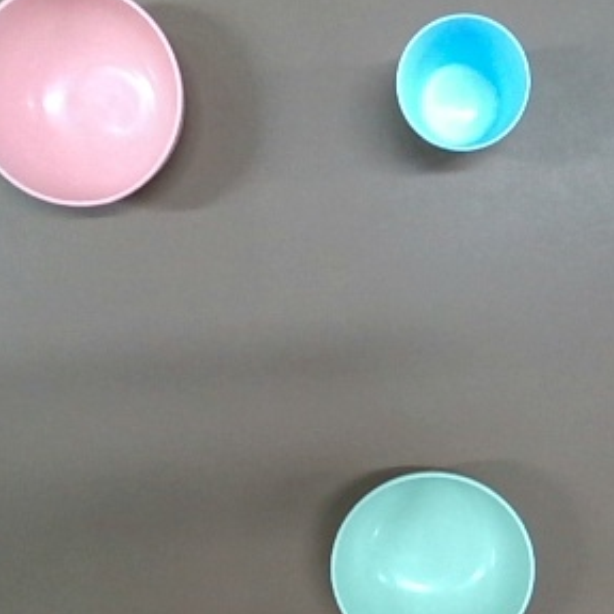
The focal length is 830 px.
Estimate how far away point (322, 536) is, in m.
0.594
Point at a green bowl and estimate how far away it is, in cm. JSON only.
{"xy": [433, 559], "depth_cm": 59.3}
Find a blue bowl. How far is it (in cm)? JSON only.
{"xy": [461, 86], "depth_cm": 54.2}
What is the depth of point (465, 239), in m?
0.562
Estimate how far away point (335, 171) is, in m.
0.556
